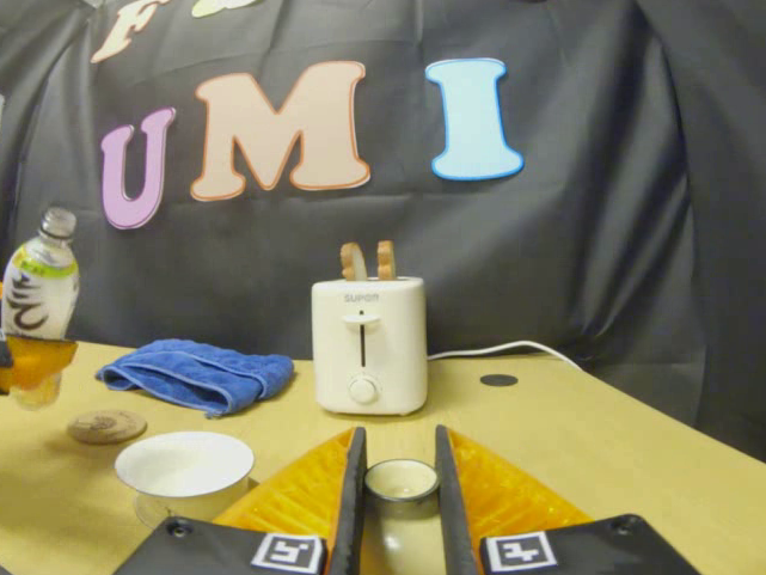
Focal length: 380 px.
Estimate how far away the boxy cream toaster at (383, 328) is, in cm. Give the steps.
Physical size ≈ 12.4 cm
Edges: (312, 328), (424, 328)
Apparent size = 424 − 312 = 112 px
Distance from the camera = focal length × physical size ÷ apparent size = 380 × 12.4 ÷ 112 = 42.1 cm
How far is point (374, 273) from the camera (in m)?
0.68
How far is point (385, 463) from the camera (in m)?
0.12
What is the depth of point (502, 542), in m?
0.06
